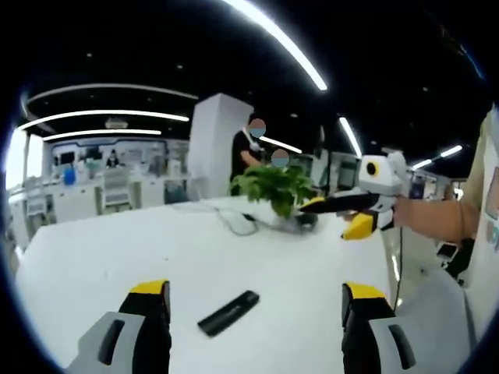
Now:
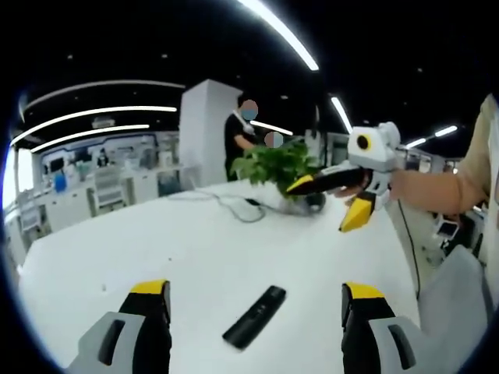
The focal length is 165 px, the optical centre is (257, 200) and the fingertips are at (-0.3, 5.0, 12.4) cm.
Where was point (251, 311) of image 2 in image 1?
[225, 308]
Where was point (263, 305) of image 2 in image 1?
[238, 305]
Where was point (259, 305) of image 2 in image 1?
[234, 304]
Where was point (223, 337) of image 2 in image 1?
[198, 325]
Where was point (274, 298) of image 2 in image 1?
[248, 301]
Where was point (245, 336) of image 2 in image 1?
[218, 327]
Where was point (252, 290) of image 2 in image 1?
[231, 292]
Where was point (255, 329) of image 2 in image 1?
[227, 322]
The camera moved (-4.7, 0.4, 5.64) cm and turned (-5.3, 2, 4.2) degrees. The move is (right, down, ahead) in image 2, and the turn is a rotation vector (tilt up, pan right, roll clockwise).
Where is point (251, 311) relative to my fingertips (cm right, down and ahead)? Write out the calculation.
Same point in image 1: (225, 308)
Lens distortion: too large to triangulate
Estimated depth ≈ 23.8 cm
Right of the camera ≈ -1.1 cm
Down from the camera ≈ 19.1 cm
From the fingertips = (right, down, depth) - fingertips = (-1.1, 19.1, 23.8) - (-0.3, 5.0, 12.4) = (-0.8, 14.1, 11.4) cm
Between the fingers? no
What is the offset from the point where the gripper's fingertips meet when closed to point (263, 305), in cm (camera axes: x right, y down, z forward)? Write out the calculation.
Same point in image 1: (238, 305)
Lens distortion: too large to triangulate
Estimated depth ≈ 25.4 cm
Right of the camera ≈ 1.1 cm
Down from the camera ≈ 18.7 cm
From the fingertips = (right, down, depth) - fingertips = (1.1, 18.7, 25.4) - (-0.3, 5.0, 12.4) = (1.4, 13.7, 13.0) cm
Between the fingers? no
